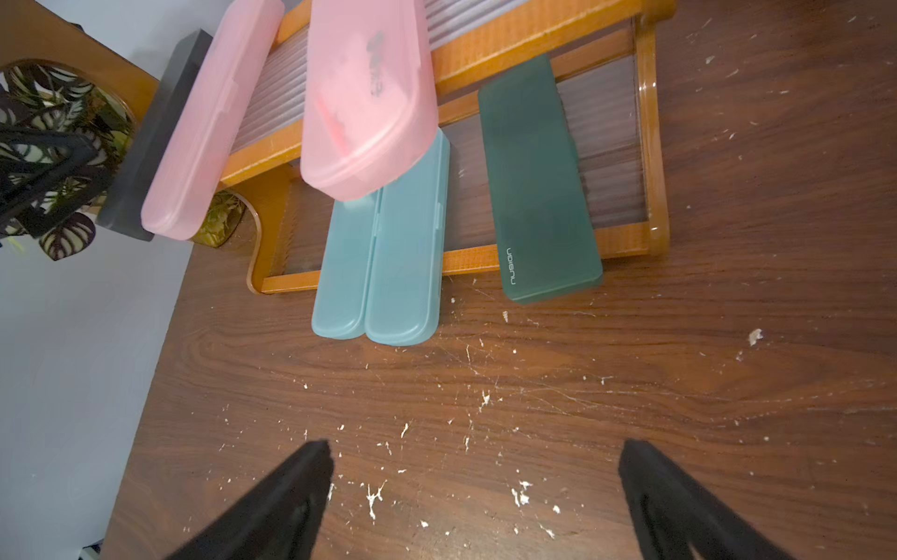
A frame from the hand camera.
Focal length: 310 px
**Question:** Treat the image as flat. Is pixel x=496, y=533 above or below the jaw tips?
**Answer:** Below

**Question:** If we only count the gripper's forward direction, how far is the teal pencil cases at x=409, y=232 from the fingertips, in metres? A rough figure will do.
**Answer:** ~0.23m

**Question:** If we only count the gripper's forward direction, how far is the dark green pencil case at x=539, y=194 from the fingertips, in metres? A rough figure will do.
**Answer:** ~0.18m

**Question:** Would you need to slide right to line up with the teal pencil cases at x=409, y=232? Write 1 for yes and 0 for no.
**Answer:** 0

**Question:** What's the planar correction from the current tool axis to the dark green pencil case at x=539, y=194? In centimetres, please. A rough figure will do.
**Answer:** Right 6cm / up 4cm

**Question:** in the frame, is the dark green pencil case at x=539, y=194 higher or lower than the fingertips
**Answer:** Higher

